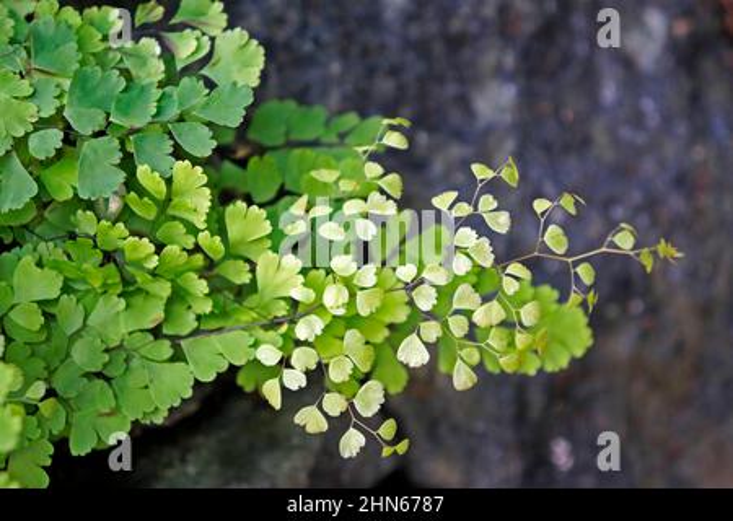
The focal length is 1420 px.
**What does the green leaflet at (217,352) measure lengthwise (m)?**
I'd guess 0.015 m.

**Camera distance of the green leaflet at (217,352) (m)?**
Close to 0.330 m.

